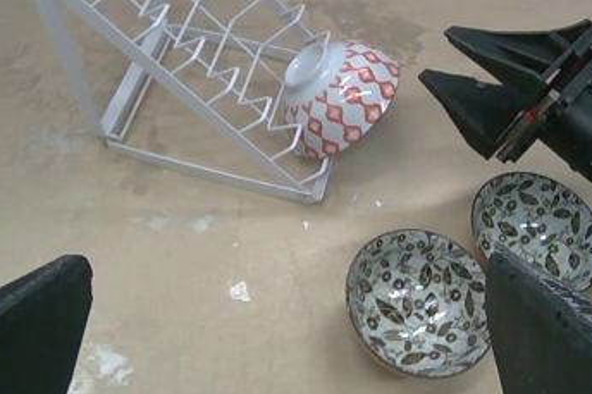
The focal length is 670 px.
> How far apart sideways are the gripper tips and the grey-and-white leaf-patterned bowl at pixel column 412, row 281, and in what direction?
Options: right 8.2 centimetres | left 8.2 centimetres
right 8.2 centimetres
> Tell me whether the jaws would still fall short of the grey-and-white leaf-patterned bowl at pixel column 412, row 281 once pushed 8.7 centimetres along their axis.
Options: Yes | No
Yes
